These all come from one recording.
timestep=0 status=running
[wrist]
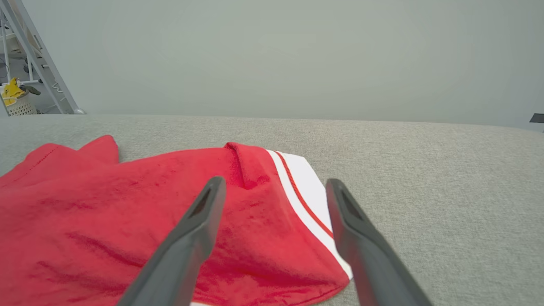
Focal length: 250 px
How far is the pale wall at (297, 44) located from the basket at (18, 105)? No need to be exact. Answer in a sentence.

They're about 152 cm apart.

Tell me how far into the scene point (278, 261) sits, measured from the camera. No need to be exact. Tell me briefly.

Depth: 16 cm.

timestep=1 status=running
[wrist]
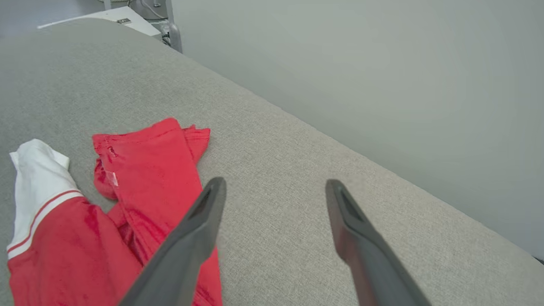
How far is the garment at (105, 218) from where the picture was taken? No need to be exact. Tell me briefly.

Approximately 25 cm.

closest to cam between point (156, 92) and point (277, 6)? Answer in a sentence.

Point (156, 92) is closest.

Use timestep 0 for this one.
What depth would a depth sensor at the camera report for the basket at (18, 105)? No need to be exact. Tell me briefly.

122 cm or so.

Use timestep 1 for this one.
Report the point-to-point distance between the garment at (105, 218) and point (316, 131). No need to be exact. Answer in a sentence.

I'd say 35 cm.

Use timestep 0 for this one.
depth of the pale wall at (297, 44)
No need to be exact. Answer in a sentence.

The camera is 51 cm from the pale wall at (297, 44).

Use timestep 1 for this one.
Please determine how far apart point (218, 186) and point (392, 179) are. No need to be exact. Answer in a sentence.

My estimate is 38 cm.

